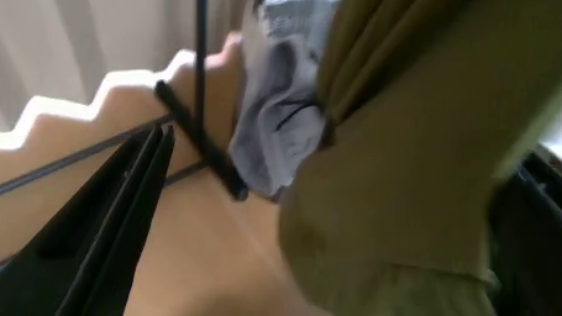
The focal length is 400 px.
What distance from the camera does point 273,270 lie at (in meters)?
0.85

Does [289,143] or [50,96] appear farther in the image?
[50,96]

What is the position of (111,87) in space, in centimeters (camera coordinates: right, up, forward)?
(-42.5, 17.9, 101.2)

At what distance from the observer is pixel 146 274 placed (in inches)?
31.43

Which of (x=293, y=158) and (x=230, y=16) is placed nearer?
(x=293, y=158)

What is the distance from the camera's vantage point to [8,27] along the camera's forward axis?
744 millimetres

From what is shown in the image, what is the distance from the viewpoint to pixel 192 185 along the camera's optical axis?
0.93m

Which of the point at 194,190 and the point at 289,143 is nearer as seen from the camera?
the point at 289,143

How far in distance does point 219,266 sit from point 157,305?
138 mm

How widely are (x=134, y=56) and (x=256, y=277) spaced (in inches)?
23.44

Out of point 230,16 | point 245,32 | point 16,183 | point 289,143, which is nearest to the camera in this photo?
point 289,143

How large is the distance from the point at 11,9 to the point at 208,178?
49.3 centimetres

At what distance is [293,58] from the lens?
49.6 centimetres

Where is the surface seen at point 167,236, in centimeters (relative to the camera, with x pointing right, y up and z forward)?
(-24.0, -16.4, 85.5)

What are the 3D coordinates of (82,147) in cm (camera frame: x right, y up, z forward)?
(-46.3, 2.6, 94.2)

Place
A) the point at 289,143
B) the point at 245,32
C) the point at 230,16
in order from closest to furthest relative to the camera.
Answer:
the point at 289,143
the point at 245,32
the point at 230,16

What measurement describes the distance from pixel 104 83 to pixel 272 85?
65.0 cm

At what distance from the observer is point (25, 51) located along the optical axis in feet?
2.60

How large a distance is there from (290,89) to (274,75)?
0.03 meters

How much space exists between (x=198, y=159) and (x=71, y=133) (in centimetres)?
30.3

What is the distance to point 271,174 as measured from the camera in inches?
22.44

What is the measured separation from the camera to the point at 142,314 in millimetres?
762

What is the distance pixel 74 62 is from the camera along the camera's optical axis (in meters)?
0.86
